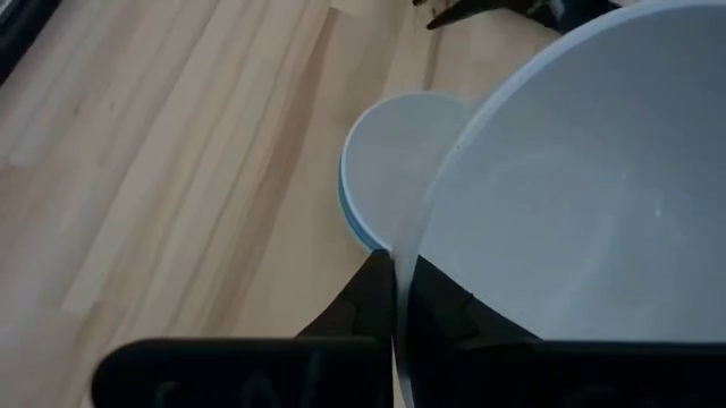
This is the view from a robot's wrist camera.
<question>Say the depth of the point at 573,115. Measure in cm. Roughly is fine. Use a full sentence.</question>
<answer>In this image, the depth of the point at 573,115 is roughly 12 centimeters.</answer>
<question>Please identify which of the point at 605,137 and the point at 140,150 is nearest the camera. Use a full sentence.</question>
<answer>Between the point at 605,137 and the point at 140,150, the one that comes first in depth is the point at 605,137.</answer>
<question>Of the point at 351,272 and the point at 699,90, which has the smaller depth? Use a full sentence.</question>
<answer>Between the point at 699,90 and the point at 351,272, the nearer to the camera turns out to be the point at 699,90.</answer>
<question>How far is the point at 131,274 from where the picture was taken (cm)? Roughly is fine. Use a full sentence.</question>
<answer>From the viewpoint of this photo, the point at 131,274 is 32 centimeters away.</answer>
<question>Report the depth value at the point at 488,260. Measure in cm. Roughly is fine. Tell me briefly.</question>
<answer>The point at 488,260 is at a depth of 13 centimeters.</answer>
<question>Measure the point at 573,115 to the point at 605,137, straight line. Measure in cm. Roughly is fine. Use a full sentence.</question>
<answer>In the real scene, the point at 573,115 and the point at 605,137 are separated by 2 centimeters, point to point.</answer>
